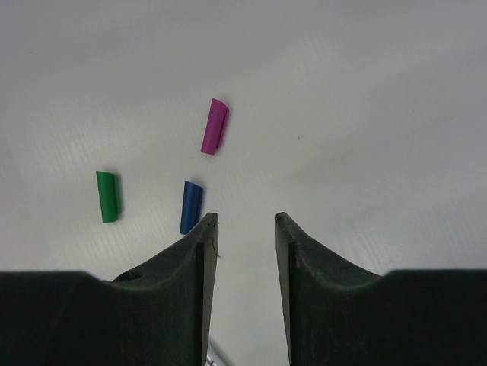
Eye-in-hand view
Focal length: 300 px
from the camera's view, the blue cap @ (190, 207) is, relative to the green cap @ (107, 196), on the right.
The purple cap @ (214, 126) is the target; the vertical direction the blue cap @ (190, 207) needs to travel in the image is up.
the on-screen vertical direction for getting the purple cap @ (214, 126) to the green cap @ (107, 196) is down
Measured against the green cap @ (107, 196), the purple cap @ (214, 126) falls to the right in the image.
